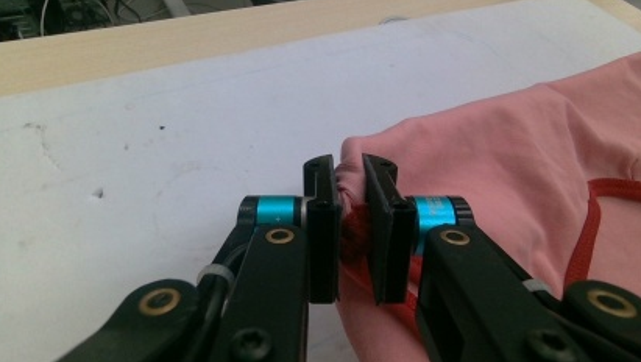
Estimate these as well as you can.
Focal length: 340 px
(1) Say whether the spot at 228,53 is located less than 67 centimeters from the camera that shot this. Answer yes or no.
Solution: yes
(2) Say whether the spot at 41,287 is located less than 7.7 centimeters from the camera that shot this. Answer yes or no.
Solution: no
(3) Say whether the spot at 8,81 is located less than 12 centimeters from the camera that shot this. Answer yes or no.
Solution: no
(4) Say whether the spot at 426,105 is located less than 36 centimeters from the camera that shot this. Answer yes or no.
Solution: yes
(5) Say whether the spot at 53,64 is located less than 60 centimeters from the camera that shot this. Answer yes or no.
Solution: yes
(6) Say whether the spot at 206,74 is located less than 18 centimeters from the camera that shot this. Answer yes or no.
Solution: no
